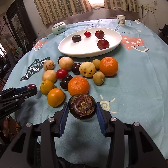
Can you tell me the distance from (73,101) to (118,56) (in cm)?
20.0

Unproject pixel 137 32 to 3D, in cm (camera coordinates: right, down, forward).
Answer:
(29.3, -28.0, 29.4)

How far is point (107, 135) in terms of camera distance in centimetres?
6.1

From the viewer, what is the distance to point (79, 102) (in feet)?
0.358

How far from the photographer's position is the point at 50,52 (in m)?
0.353

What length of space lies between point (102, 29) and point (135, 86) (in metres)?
0.321

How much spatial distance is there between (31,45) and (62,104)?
179.0cm

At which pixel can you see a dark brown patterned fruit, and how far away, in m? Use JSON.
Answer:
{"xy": [82, 106], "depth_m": 0.107}

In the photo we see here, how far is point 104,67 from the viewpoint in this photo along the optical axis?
16.7 cm

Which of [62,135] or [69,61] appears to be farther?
[69,61]

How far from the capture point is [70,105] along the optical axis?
111 millimetres

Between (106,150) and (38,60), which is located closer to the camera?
(106,150)

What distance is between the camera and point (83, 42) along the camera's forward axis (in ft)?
1.040

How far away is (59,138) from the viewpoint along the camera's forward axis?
0.398 feet

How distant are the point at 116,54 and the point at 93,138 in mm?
240

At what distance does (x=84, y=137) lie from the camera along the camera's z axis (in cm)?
11.6

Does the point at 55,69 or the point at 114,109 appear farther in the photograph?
the point at 55,69

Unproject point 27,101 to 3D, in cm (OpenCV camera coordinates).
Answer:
(-17.3, 5.2, 19.5)
